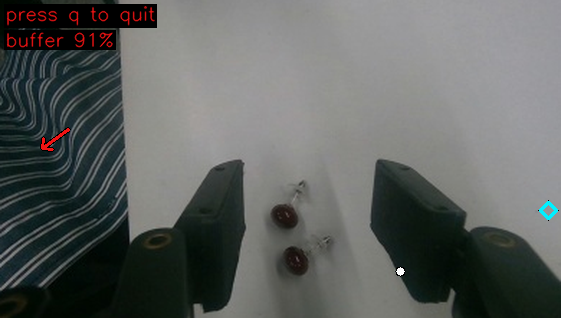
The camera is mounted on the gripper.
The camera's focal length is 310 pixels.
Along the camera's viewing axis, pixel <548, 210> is 12.5 centimeters out.
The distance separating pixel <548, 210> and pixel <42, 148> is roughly 27.2 centimeters.
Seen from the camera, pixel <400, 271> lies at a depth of 8.4 centimeters.
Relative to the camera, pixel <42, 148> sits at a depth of 19.7 centimeters.
